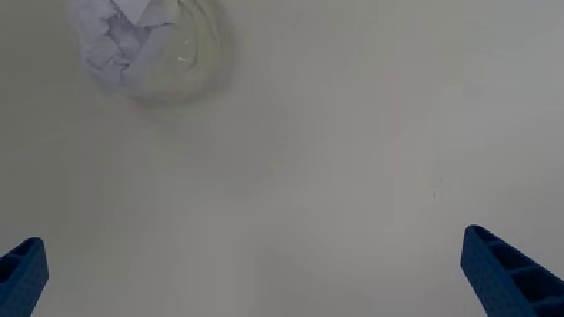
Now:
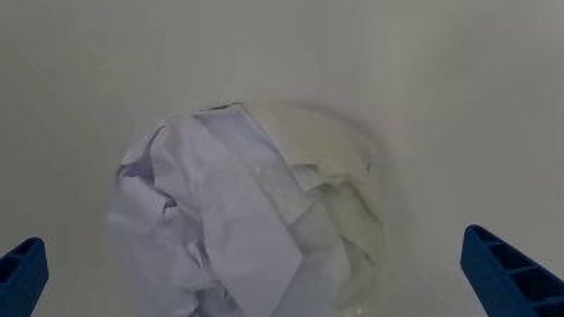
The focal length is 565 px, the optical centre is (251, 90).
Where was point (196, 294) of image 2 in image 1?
[108, 21]
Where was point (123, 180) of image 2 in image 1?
out of view
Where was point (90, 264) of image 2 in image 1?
[54, 87]
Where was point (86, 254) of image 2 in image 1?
[51, 81]
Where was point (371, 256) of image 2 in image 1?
[194, 16]
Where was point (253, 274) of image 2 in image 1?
[132, 4]
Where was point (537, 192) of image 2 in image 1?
[306, 25]
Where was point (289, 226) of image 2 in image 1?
out of view
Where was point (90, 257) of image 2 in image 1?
[54, 82]
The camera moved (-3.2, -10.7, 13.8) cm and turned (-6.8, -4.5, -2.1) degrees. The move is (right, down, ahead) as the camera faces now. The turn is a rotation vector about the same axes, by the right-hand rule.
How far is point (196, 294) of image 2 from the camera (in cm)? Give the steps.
In image 1: (108, 21)
Lens distortion: small
Without the rotation = (108, 21) rotated by (6.8, 4.5, 2.1) degrees = (156, -51)
Disparity in y = -51 - 294 = -345 px
Pixels from centre = -51 - 90 = -141 px
Depth = (focal length * move down - pixels from centre * move ahead) / disparity = (565 * (-10.7) - (-141) * 13.8) / (-345) = (-6045.5 - (-1945.8)) / (-345) = -4099.7 / (-345) = 11.9 cm
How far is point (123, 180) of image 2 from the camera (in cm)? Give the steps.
In image 1: out of view, so can't triangulate
Depth by eye ≈ 13.7 cm
